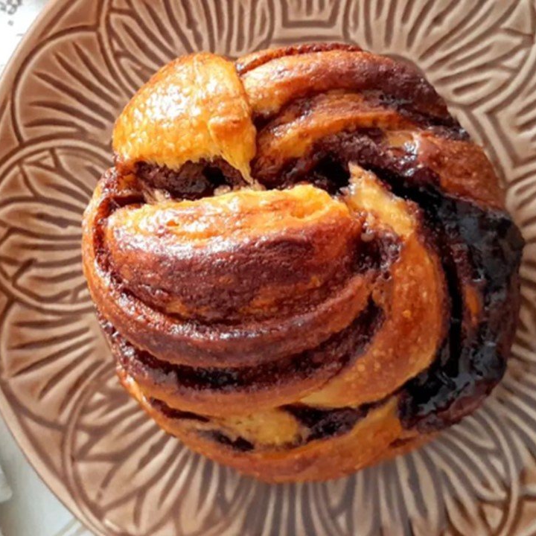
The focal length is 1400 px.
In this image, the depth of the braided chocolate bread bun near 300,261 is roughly twelve inches.
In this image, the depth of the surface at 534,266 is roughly fourteen inches.
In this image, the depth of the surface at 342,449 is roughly thirteen inches.
